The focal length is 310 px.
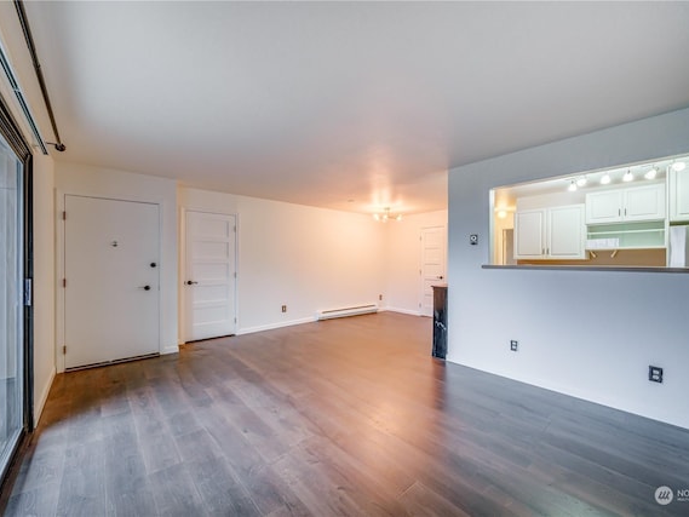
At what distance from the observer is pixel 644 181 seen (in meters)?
3.82

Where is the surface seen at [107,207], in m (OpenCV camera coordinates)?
(-2.91, -0.63, 3.93)

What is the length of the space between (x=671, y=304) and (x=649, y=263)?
2298 mm

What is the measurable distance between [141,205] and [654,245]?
21.8 ft

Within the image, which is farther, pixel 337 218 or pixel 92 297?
pixel 337 218

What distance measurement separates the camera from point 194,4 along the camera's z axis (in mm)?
1366

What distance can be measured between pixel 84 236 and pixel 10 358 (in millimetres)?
1929

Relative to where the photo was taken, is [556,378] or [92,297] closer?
[556,378]

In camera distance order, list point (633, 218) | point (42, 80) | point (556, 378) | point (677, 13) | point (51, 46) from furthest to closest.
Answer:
point (633, 218) > point (556, 378) > point (42, 80) > point (51, 46) > point (677, 13)

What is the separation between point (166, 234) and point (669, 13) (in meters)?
4.96

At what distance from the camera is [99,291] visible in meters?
3.88

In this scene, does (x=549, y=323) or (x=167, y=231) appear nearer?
(x=549, y=323)

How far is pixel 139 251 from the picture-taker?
4.15 m

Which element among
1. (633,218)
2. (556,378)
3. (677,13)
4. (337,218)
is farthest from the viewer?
(337,218)

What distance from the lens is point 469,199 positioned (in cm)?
363

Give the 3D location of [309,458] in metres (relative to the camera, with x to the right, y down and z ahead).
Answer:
(-0.22, 1.31, 2.03)

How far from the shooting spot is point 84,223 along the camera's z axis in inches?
149

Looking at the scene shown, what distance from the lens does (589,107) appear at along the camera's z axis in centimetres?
218

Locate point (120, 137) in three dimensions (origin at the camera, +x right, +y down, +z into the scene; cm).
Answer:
(-203, -110, 290)

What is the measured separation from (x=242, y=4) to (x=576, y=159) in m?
2.96

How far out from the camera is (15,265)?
2.39 meters

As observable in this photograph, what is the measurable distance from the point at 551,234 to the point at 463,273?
6.87 ft

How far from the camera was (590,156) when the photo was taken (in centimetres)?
268
